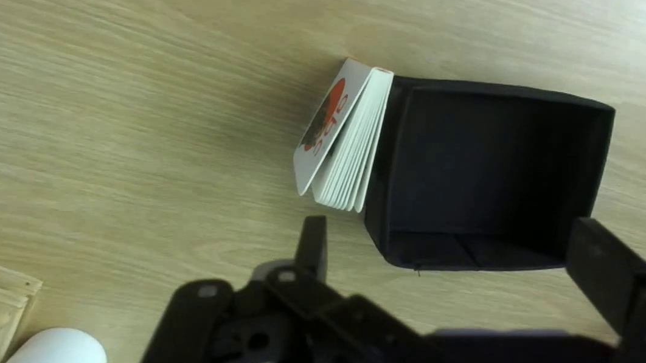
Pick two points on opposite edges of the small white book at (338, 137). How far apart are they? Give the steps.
Actual span ≈ 10.0 cm
Endpoints: (323, 204), (356, 60)
Apparent span = sqrt((356 - 323)^2 + (204 - 60)^2) = 148 px
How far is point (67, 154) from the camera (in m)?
0.332
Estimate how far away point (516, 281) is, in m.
0.447
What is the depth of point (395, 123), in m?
0.311
